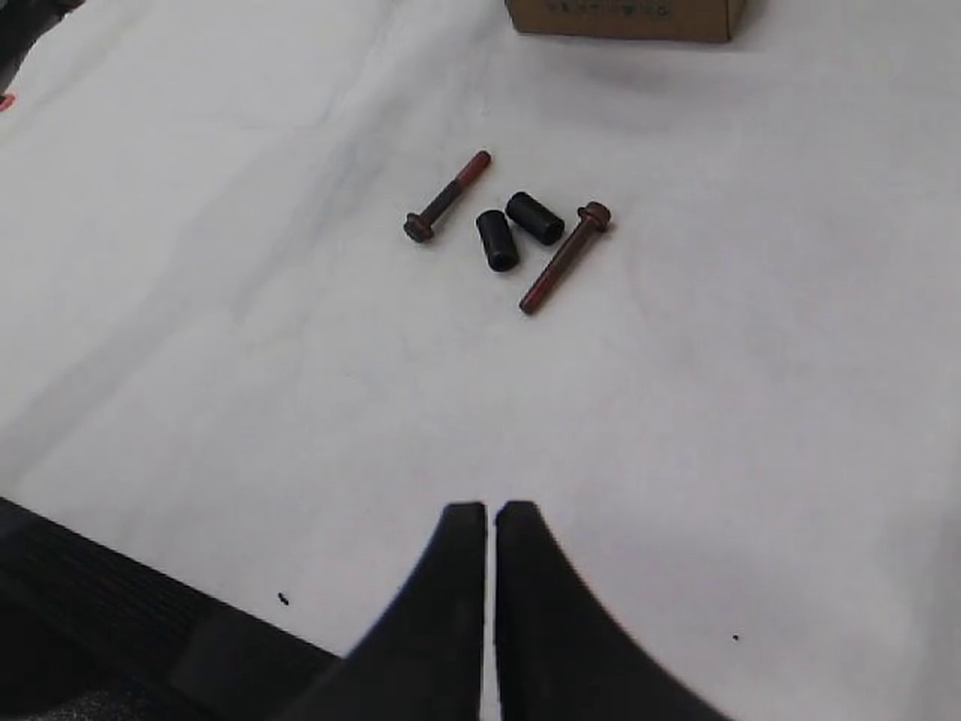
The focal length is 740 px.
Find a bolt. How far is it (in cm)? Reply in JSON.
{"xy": [418, 226], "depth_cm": 45.5}
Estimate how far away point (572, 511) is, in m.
0.356
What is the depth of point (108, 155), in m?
0.608
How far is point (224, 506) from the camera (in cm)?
41.7
